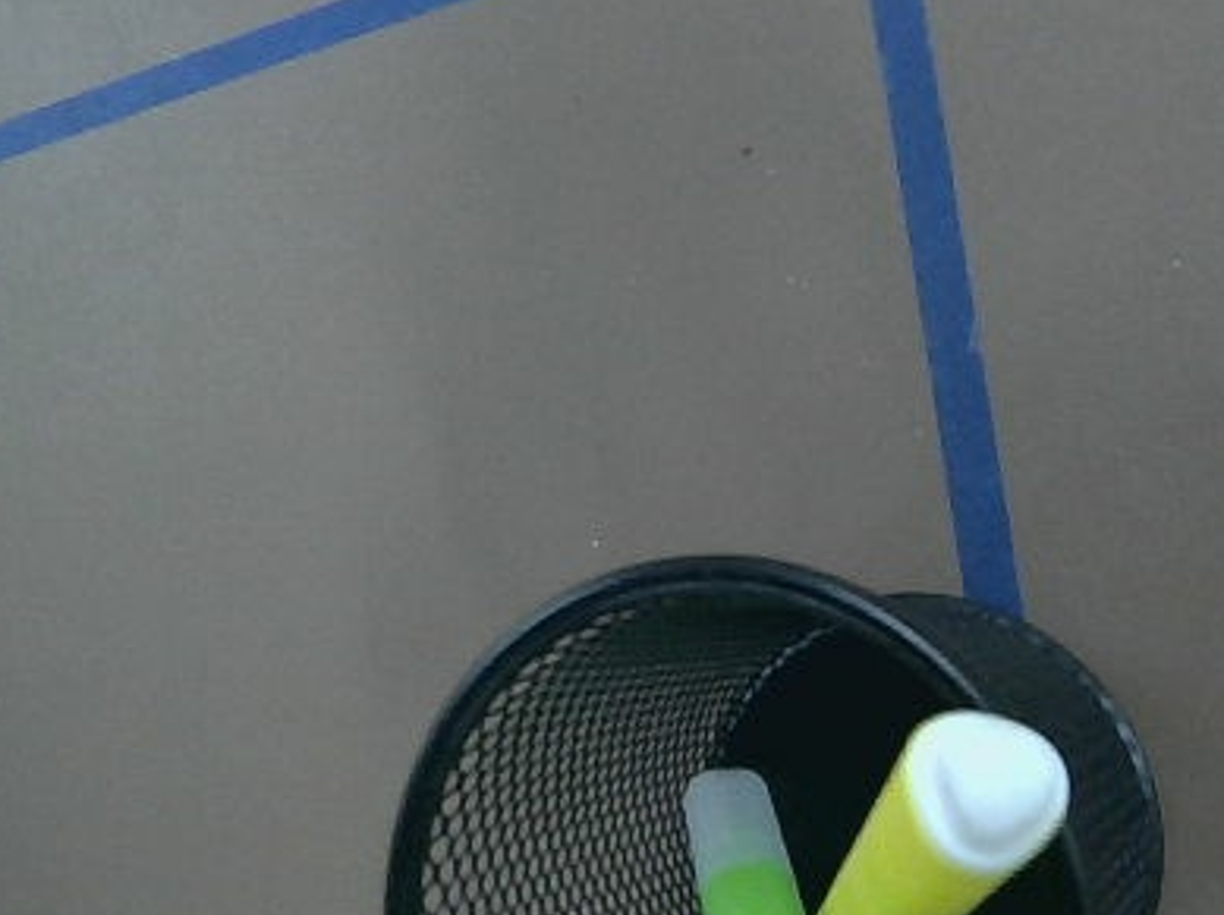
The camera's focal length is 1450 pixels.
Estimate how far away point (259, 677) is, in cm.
31.9
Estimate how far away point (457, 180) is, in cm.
31.2
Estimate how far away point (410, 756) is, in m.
0.302
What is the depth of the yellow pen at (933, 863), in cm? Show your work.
Physical size ≈ 1.3 cm
Edge pixels: (875, 805), (977, 907)
Apparent size = √((977 − 875)² + (907 − 805)²) = 144 px
Depth = focal length × physical size ÷ apparent size = 1450 × 1.3 ÷ 144 = 13.1 cm
